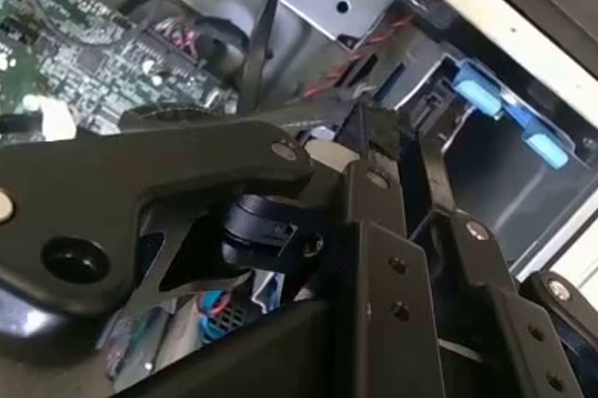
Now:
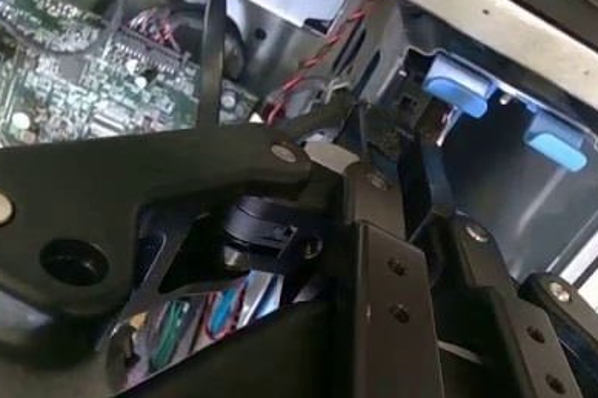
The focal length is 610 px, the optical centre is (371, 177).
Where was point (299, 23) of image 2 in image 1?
[332, 38]
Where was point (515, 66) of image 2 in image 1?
[527, 76]
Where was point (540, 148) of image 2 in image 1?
[534, 146]
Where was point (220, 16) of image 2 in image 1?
[268, 21]
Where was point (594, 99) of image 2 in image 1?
[581, 107]
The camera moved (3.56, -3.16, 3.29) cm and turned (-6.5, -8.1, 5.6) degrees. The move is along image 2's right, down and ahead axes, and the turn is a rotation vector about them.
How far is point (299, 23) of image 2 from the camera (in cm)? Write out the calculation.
In image 1: (332, 38)
Lens distortion: small
Without the rotation = (332, 38) rotated by (6.5, 8.1, -5.6) degrees = (401, -37)
Shift in x = 401 - 299 = 102 px
Pixels from centre = 401 - 371 = 30 px
Depth = (focal length × move right - pixels from centre × move ahead) / shift = (610 × 3.56 - 30 × 3.29) / 102 = (2171.6 - 98.7) / 102 = 2072.9 / 102 = 20.3 cm
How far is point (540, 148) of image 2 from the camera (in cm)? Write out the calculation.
In image 1: (534, 146)
Lens distortion: small
Without the rotation = (534, 146) rotated by (6.5, 8.1, -5.6) degrees = (626, 51)
Shift in y = 51 - 148 = -97 px
Pixels from centre = 51 - 177 = -126 px
Depth = (focal length × move down - pixels from centre × move ahead) / shift = (610 × (-3.16) - (-126) × 3.29) / (-97) = (-1927.6 - (-414.54)) / (-97) = -1513.06 / (-97) = 15.6 cm
